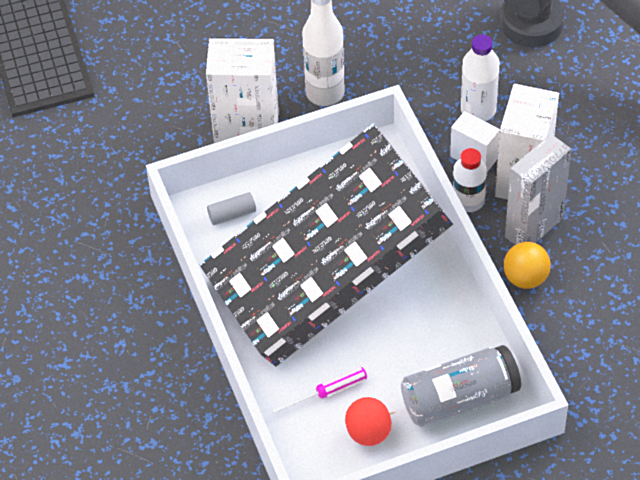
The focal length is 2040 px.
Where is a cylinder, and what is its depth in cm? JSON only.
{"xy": [231, 208], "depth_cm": 300.0}
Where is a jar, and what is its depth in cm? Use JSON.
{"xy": [460, 385], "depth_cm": 276.9}
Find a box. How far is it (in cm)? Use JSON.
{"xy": [523, 129], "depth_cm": 290.8}
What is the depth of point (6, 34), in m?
3.231
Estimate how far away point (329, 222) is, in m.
2.861
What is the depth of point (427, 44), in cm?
321.2
